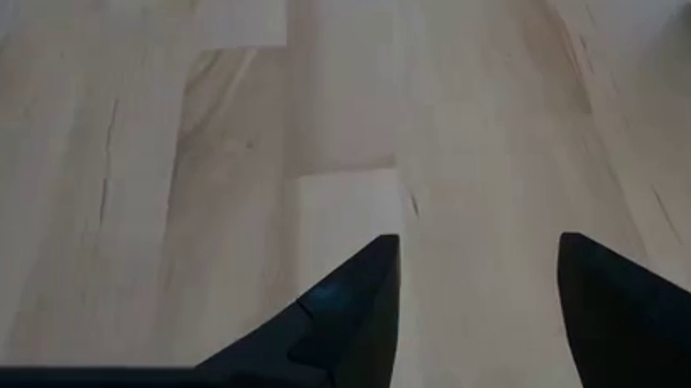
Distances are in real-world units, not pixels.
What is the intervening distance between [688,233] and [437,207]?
0.332 feet

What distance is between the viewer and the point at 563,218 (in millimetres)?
208

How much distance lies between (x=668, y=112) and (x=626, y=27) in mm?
58

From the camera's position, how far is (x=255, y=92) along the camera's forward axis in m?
0.255

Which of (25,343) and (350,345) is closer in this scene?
(350,345)

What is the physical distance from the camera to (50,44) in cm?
28.0

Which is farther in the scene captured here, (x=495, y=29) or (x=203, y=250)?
(x=495, y=29)

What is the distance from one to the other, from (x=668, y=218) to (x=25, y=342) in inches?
9.41

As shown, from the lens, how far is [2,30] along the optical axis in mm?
287

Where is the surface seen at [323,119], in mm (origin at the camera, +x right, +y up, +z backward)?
(-9, 34, -244)

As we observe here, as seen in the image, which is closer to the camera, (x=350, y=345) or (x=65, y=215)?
(x=350, y=345)

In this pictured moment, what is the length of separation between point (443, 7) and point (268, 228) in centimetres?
15.0

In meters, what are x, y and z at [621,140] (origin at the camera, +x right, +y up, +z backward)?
(0.122, 0.023, -0.224)

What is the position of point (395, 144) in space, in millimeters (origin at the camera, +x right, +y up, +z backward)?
(22, 22, -234)

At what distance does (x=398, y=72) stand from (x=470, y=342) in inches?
5.14

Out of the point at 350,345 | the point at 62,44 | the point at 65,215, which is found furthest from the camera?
the point at 62,44

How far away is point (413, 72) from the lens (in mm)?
255

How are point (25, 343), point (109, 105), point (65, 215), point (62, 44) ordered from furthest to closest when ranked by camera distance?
point (62, 44)
point (109, 105)
point (65, 215)
point (25, 343)

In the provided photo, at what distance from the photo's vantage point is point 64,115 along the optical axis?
0.255 metres

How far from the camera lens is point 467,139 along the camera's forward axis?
0.232 m

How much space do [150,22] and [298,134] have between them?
0.108 m

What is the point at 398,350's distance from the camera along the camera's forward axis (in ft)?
0.614

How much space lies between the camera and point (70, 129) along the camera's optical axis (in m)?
0.251
